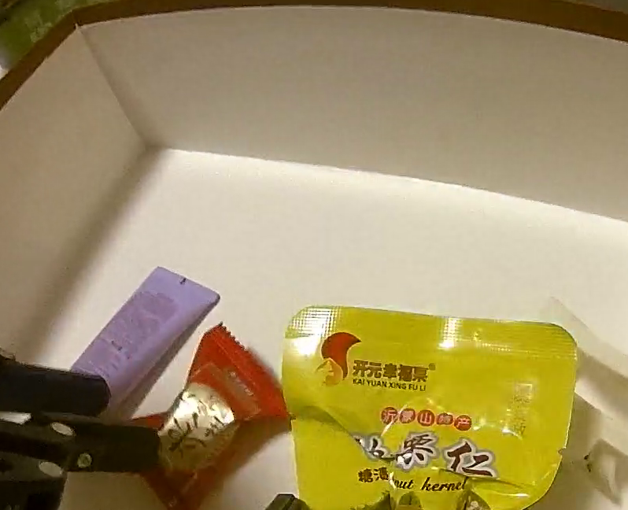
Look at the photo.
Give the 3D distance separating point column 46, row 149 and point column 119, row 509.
roughly 0.191 metres
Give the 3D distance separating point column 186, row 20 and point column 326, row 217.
roughly 0.125 metres
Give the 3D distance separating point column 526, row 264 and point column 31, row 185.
roughly 0.255 metres
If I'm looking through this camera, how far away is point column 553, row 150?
roughly 0.244 metres
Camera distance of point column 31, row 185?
roughly 0.292 metres
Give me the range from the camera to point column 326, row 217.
roughly 0.302 metres
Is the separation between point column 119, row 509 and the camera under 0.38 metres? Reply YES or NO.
YES
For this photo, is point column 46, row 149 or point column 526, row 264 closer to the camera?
point column 526, row 264
